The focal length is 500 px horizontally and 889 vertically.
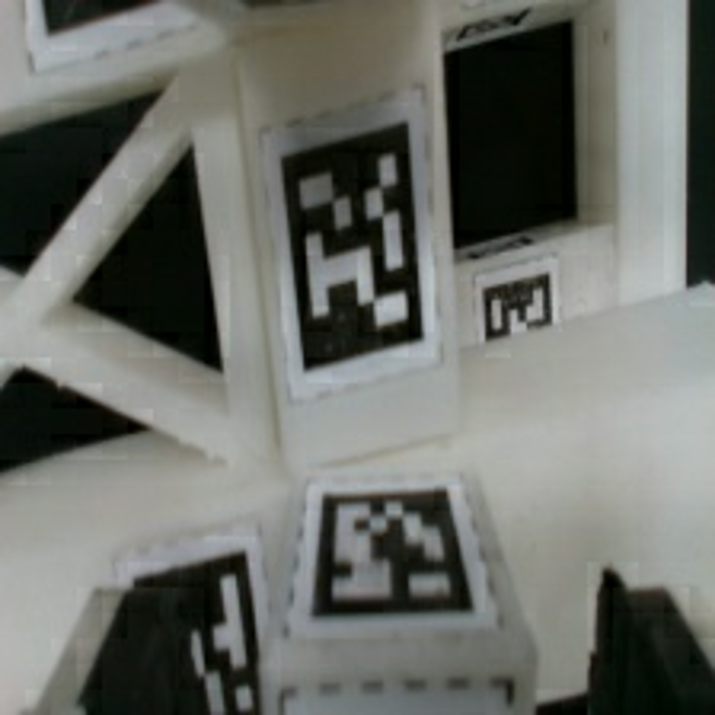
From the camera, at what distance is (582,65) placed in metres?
0.166

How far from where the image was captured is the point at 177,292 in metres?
0.180

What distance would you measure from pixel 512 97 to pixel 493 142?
0.010 metres

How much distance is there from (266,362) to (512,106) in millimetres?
117

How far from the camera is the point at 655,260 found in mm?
155

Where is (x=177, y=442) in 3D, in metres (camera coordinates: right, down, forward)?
(-0.039, 0.011, 0.108)

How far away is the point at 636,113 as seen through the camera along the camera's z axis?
0.489 ft

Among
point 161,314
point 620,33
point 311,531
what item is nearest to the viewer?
point 311,531

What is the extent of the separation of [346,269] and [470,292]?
0.081m

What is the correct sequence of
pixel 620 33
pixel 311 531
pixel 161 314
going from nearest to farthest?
pixel 311 531
pixel 620 33
pixel 161 314

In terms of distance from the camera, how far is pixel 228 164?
8.7cm

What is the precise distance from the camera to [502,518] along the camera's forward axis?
0.286 ft

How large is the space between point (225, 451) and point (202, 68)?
0.039 m

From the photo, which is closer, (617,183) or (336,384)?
(336,384)

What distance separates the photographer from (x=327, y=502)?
0.082 m

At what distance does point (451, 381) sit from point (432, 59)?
1.16 inches

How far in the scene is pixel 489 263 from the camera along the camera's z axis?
0.506 feet

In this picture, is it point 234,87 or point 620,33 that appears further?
point 620,33

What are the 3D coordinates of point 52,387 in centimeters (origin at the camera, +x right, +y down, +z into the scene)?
(-11.3, 0.7, 18.4)

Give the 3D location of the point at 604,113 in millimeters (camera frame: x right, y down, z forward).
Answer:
(75, -41, 156)

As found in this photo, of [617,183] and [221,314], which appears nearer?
[221,314]

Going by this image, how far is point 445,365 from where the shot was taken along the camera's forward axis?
0.278 feet
